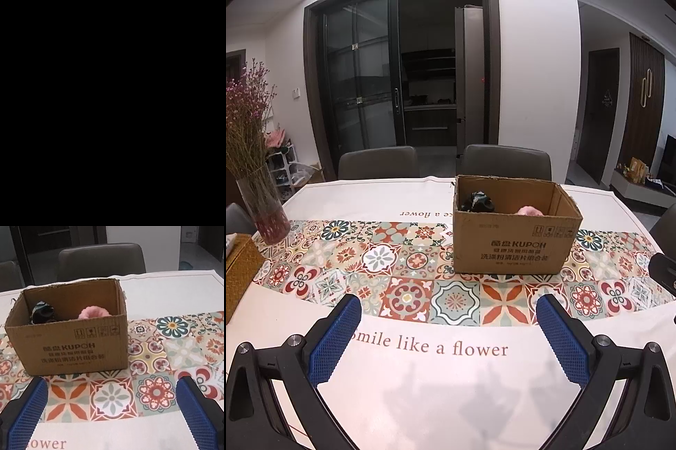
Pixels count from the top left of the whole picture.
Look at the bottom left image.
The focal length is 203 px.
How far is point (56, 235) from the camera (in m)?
3.29
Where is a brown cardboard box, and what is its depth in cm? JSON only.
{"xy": [72, 344], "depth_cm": 38.2}
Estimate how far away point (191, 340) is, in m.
0.50
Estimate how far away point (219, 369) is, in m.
0.41
